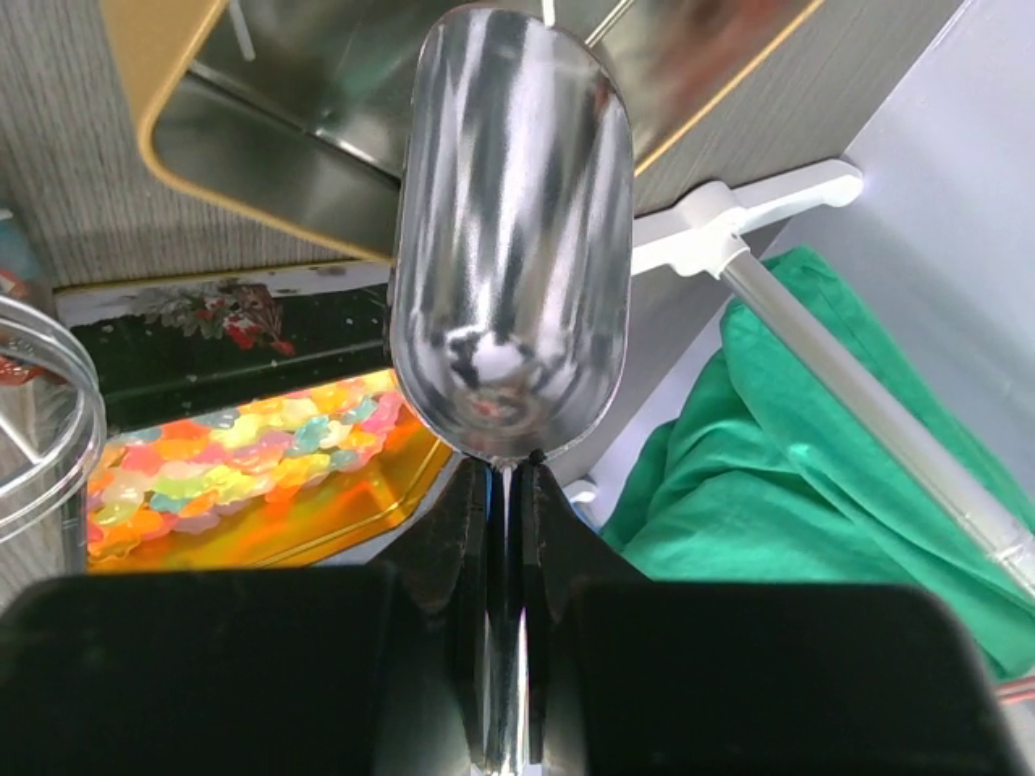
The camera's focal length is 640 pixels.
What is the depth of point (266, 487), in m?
0.34
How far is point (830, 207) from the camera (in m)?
0.52
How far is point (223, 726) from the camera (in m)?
0.03
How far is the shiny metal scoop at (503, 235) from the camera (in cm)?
13.6
